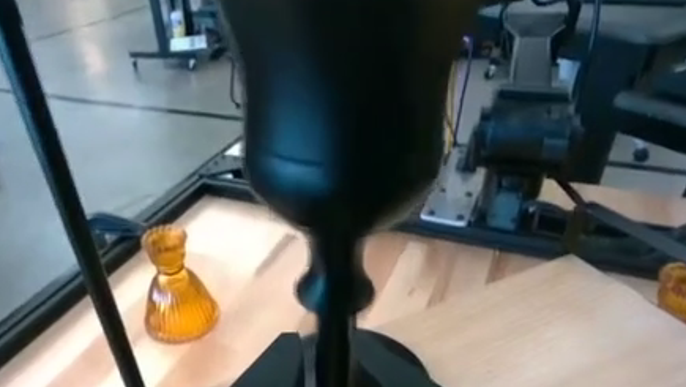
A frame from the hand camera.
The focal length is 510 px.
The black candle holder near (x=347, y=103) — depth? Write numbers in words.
Seven centimetres.
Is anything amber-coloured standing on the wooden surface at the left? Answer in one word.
Yes
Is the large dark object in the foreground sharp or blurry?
The large dark object in the foreground looks blurry.
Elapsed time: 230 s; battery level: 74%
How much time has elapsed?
The elapsed time is 230 s.
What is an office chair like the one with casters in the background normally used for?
It is normally used for sitting on, often at a desk.
